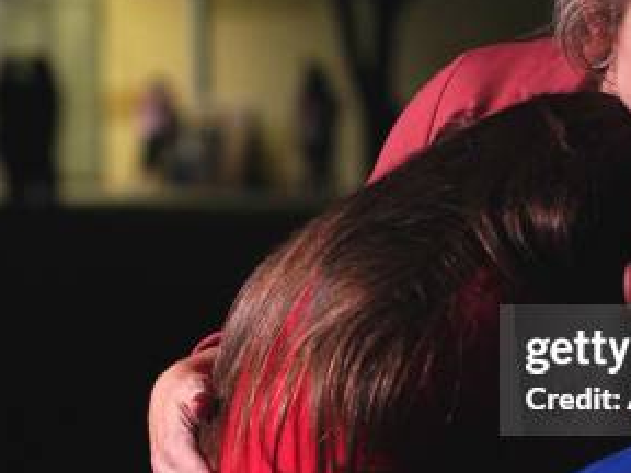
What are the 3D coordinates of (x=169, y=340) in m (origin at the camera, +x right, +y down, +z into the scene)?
(-0.87, 0.62, 10.46)

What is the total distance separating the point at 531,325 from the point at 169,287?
36.3 ft

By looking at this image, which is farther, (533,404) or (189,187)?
(189,187)

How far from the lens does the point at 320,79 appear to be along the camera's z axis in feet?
82.2

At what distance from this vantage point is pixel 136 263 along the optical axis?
1468 cm

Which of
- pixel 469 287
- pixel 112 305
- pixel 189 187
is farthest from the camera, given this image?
pixel 189 187

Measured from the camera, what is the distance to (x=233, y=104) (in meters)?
31.0

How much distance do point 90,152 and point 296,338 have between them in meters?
30.7

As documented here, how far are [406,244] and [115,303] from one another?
414 inches

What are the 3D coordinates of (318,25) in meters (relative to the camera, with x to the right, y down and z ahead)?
(0.06, -3.59, 29.63)

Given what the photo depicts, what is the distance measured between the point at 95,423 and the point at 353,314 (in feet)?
22.8

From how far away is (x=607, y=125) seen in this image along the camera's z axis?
2.01 meters

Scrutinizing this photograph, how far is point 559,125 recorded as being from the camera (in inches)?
77.3

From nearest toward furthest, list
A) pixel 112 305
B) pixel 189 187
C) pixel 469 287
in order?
pixel 469 287
pixel 112 305
pixel 189 187

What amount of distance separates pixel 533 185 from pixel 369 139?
17.1 meters

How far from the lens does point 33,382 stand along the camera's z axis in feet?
31.8

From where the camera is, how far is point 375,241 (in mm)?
1891

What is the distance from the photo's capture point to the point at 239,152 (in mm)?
30500

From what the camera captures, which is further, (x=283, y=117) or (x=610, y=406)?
(x=283, y=117)

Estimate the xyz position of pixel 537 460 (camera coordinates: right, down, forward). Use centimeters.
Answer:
(25, 25, 197)

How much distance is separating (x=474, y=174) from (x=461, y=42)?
1013 inches

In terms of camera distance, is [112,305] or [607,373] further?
[112,305]

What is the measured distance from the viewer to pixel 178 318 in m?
11.3
